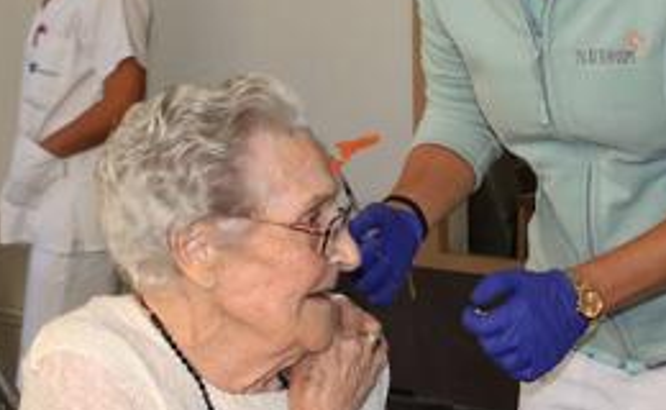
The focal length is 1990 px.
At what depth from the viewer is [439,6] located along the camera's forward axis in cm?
224

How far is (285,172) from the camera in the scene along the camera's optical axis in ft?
6.04

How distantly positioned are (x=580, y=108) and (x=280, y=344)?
0.45 meters

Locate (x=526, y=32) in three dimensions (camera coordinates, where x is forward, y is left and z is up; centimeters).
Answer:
(212, -21, 18)

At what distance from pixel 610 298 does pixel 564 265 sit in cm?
29

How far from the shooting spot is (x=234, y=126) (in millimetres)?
1832

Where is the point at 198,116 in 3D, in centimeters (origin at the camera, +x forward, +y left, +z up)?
(183, 12, 8)

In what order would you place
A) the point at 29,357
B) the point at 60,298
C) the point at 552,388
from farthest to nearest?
the point at 60,298
the point at 552,388
the point at 29,357

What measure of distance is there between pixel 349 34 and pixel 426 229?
3.88 m

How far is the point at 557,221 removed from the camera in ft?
7.33

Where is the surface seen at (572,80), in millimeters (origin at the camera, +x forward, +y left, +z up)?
(2071, -250, 130)

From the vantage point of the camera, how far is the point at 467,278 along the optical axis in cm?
571

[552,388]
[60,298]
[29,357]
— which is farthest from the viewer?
[60,298]

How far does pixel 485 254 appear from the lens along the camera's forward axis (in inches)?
224

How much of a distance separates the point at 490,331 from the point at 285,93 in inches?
11.8

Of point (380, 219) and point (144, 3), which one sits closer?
point (380, 219)

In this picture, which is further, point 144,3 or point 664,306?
point 144,3

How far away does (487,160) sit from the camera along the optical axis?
8.02ft

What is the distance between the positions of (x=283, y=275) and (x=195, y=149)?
14cm

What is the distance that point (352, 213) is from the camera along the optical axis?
2.05m

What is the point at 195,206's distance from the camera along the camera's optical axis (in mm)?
1819

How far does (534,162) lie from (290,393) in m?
0.51

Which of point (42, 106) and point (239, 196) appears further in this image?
point (42, 106)
